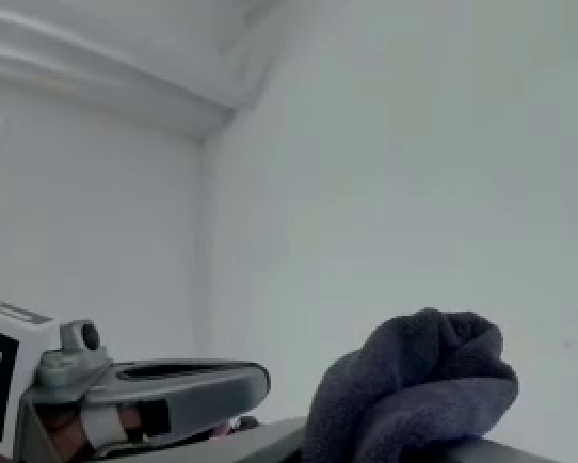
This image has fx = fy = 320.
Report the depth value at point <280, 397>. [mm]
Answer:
1113
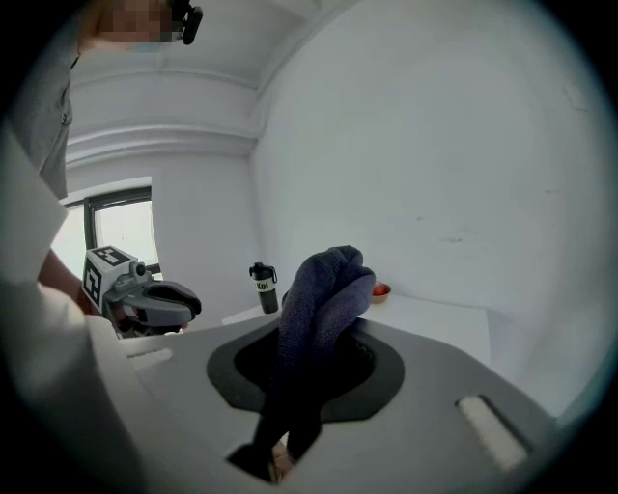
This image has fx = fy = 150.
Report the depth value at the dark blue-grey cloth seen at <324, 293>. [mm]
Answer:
86
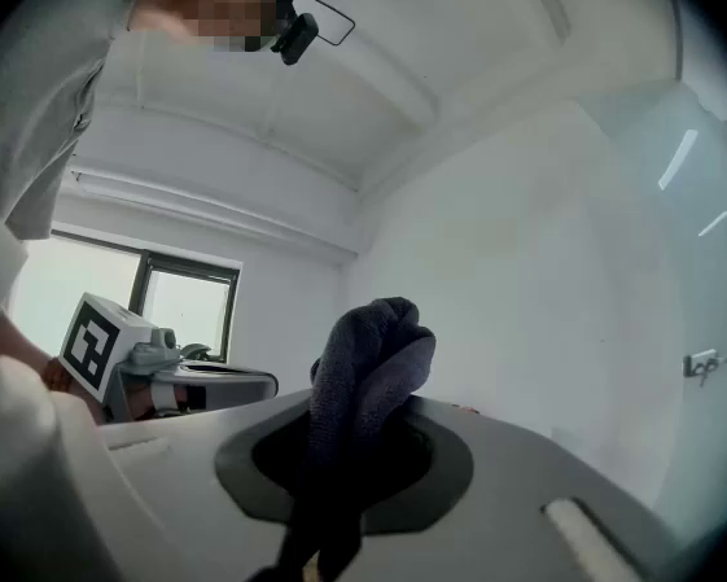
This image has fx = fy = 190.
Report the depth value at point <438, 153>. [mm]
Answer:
1437
